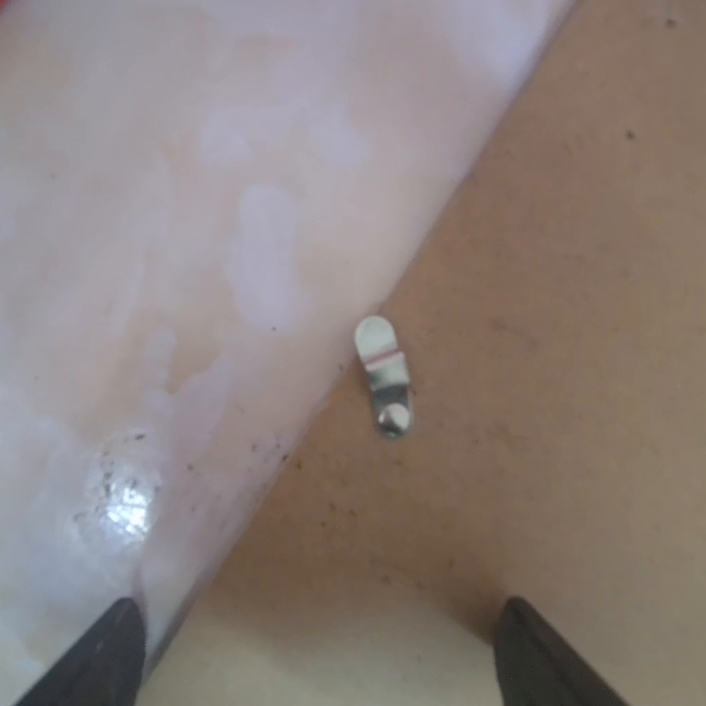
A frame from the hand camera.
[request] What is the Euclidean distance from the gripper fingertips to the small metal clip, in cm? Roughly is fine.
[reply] 5 cm.
